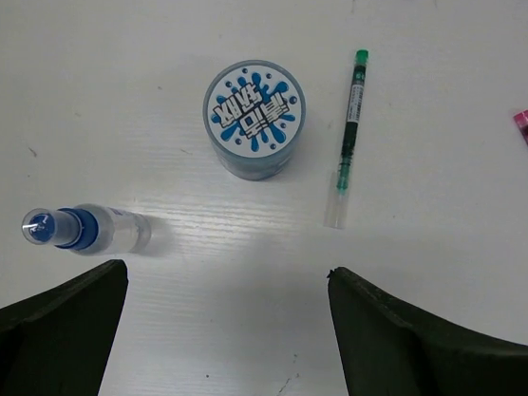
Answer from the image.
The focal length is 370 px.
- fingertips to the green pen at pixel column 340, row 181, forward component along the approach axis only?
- Something like 13.3 centimeters.
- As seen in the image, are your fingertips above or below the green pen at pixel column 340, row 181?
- The fingertips appear below the green pen at pixel column 340, row 181 in the image.
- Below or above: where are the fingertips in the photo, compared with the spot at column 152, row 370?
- In the photo, the fingertips are above the spot at column 152, row 370.
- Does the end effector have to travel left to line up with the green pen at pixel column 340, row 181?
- No
